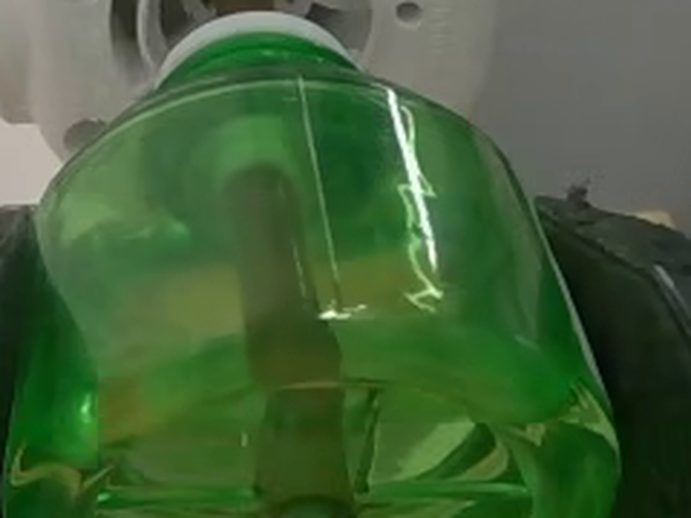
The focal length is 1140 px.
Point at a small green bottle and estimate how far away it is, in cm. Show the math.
Pixel: (315, 421)
Edge pixels: (32, 321), (598, 387)
Size in the image = sqrt((598 - 32)**2 + (387 - 321)**2) = 570 px
True size ~ 3.9 cm
Depth = focal length * true size / size in the image = 1140 * 3.9 / 570 = 7.8 cm
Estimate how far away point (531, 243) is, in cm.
8.1
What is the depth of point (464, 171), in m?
0.082
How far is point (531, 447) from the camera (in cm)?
7.4
